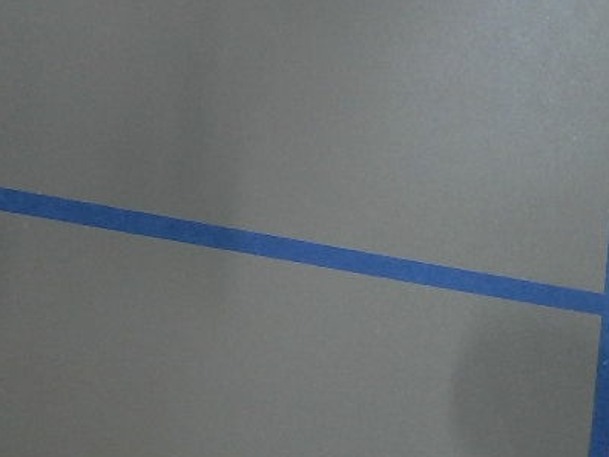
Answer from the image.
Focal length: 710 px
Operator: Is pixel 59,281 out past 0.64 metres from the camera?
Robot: no
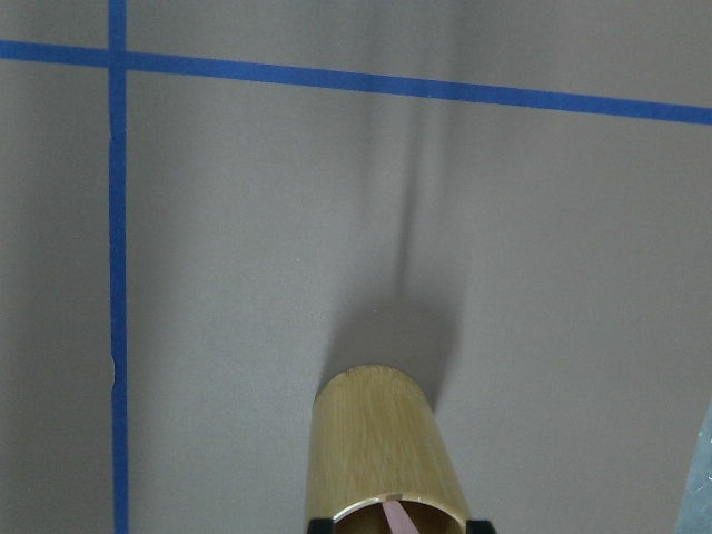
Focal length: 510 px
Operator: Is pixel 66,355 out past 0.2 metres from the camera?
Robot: yes
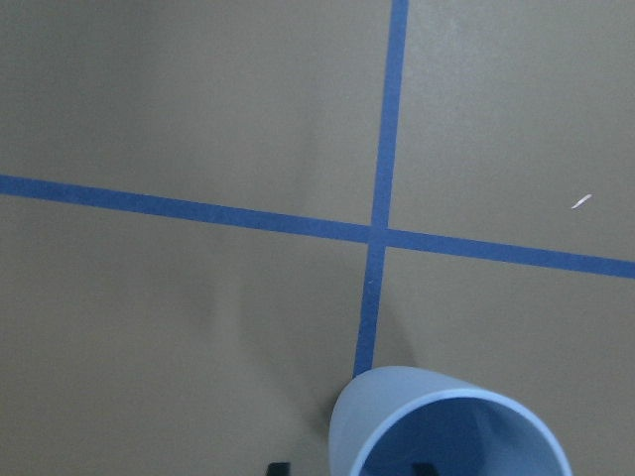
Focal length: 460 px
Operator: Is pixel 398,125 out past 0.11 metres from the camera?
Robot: yes
